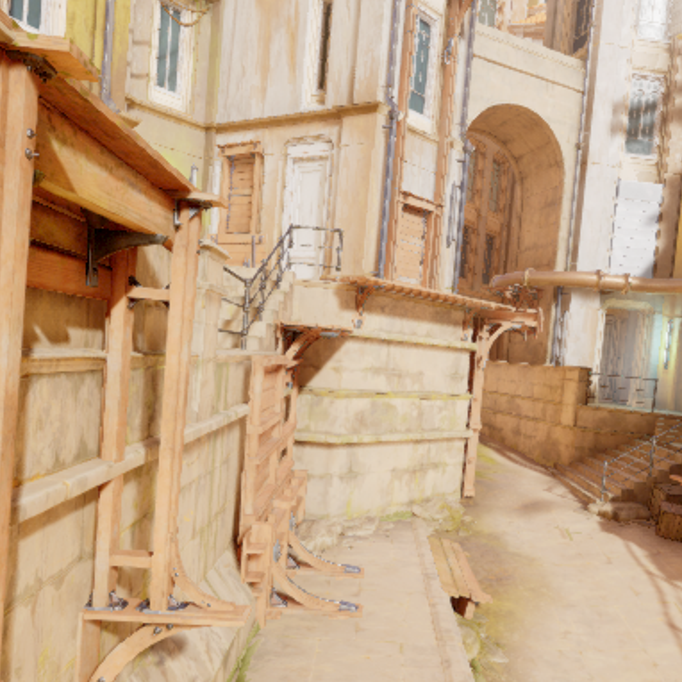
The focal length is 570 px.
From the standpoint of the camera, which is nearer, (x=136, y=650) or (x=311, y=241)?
(x=136, y=650)

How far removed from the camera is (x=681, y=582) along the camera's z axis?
32.0 feet

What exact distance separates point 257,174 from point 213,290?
1174 cm

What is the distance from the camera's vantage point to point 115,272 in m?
3.74

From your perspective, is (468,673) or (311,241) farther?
(311,241)

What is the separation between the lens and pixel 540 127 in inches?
746

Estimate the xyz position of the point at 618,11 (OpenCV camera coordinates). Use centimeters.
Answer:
(914, -1068, 1850)

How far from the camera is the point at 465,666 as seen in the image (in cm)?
647

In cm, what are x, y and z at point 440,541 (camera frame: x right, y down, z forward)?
(206, 412, 1120)

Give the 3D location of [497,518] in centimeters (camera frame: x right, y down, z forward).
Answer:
(378, 428, 1301)

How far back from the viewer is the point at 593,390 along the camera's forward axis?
18422 mm

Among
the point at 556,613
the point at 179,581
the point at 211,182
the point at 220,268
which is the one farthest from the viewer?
the point at 211,182

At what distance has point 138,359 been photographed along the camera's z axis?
425 centimetres

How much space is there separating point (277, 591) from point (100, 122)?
24.8 feet

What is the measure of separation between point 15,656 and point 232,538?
15.8ft

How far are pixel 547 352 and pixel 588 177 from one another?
19.4ft

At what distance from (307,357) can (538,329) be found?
238 inches

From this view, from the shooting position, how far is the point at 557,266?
18.7 meters

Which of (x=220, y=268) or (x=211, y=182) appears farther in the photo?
(x=211, y=182)

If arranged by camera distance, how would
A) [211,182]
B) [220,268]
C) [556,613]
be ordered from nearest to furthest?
[220,268] → [556,613] → [211,182]

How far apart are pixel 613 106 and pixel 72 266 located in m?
19.8

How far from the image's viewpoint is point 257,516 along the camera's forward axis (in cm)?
769

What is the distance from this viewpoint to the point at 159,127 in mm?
16812
